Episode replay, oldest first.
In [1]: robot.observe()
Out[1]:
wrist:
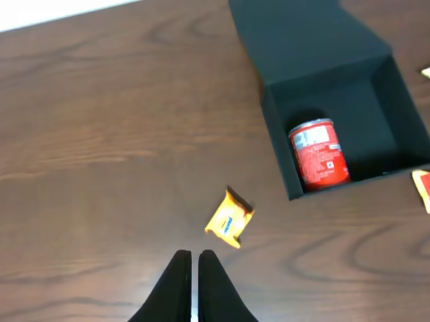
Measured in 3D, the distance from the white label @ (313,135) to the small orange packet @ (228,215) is 18.1 cm.
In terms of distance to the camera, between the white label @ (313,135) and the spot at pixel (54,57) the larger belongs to the spot at pixel (54,57).
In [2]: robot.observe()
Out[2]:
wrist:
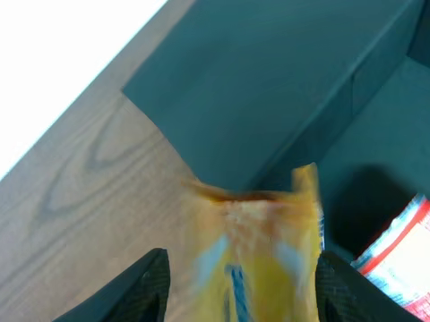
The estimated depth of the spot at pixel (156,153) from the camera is 33.0 cm.
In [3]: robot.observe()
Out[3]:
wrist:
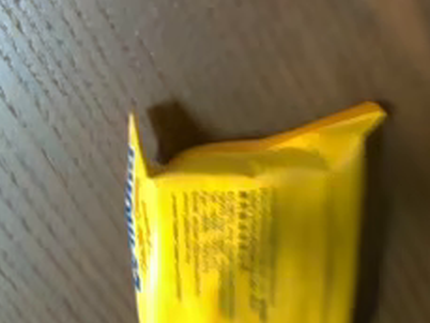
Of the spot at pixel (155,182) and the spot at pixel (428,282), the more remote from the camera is the spot at pixel (428,282).
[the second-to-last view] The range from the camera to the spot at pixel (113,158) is 35.3 cm.
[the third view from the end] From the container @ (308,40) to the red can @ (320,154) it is 20.0 cm.
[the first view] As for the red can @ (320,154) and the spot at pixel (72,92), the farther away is the spot at pixel (72,92).
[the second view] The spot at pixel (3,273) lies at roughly 37.3 cm from the camera.
